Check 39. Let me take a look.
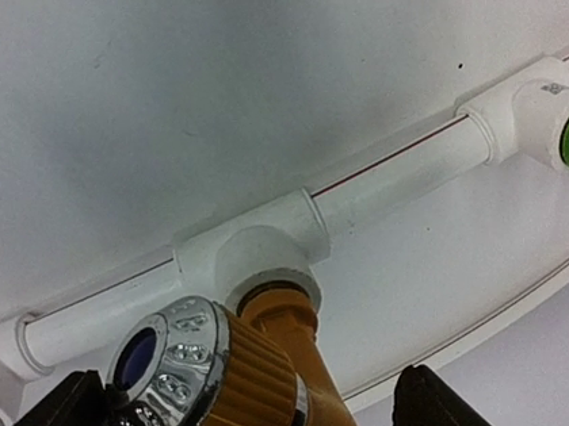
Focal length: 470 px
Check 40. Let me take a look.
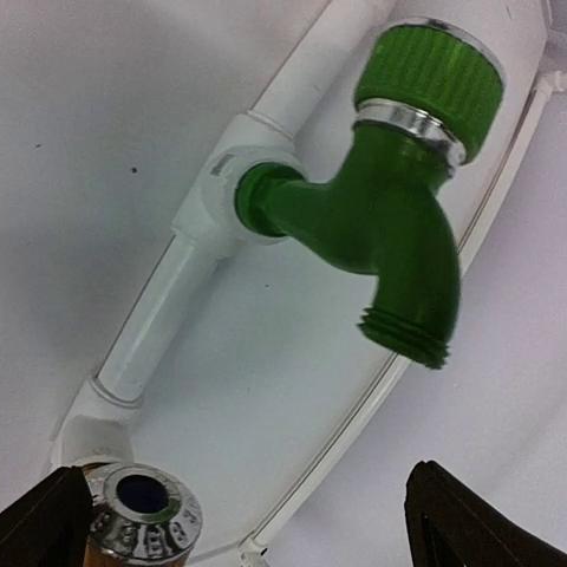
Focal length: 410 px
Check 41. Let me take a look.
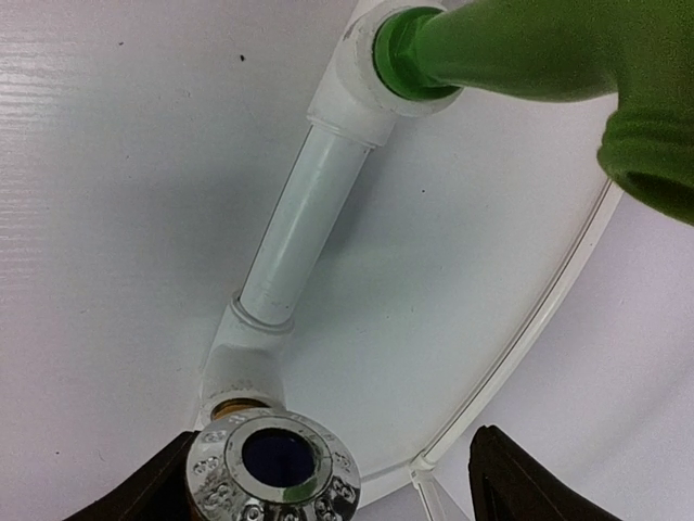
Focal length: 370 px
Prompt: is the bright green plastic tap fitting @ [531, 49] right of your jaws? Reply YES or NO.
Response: YES

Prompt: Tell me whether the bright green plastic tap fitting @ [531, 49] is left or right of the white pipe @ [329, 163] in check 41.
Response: right

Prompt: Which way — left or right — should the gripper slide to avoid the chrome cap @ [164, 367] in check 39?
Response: right

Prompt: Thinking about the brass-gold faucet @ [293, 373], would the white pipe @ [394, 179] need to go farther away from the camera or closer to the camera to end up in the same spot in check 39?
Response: closer

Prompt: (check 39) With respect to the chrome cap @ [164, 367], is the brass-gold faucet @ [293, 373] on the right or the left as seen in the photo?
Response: right

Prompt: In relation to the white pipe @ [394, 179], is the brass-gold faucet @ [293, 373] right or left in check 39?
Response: left

